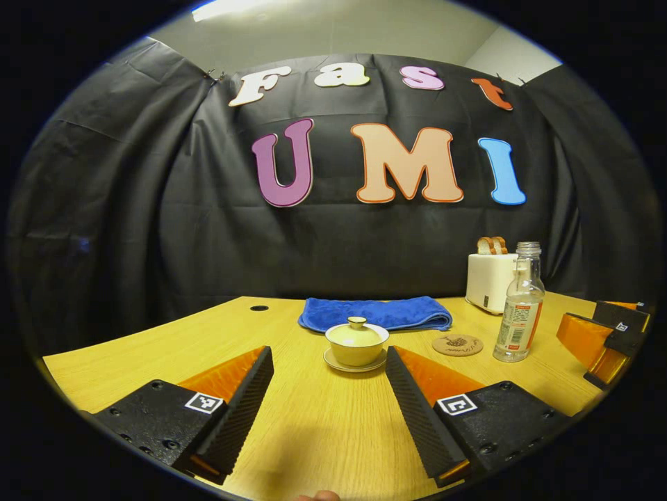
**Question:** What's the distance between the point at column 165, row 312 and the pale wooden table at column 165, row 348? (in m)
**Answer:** 0.465

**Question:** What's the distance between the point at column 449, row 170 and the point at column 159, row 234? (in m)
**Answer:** 0.973

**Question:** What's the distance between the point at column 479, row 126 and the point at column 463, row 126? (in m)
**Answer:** 0.076

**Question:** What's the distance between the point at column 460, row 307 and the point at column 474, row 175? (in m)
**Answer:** 0.468

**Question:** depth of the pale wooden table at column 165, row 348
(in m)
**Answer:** 0.253

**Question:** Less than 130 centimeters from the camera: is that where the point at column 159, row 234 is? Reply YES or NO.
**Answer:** YES.

